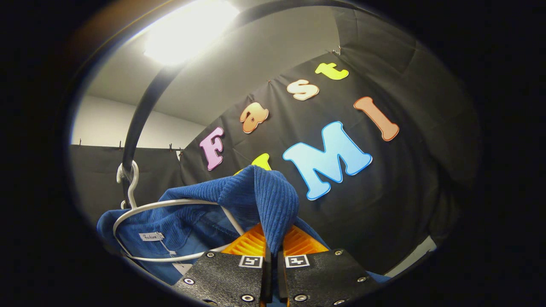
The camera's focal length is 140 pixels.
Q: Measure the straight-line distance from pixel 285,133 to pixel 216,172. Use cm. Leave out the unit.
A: 56.2
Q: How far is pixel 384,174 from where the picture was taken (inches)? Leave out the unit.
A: 16.8
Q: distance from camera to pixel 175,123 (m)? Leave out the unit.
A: 1.876
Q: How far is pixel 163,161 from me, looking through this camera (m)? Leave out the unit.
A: 0.935
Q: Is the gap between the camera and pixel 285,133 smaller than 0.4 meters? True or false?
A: False
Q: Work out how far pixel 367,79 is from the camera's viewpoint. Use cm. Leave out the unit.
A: 59.0
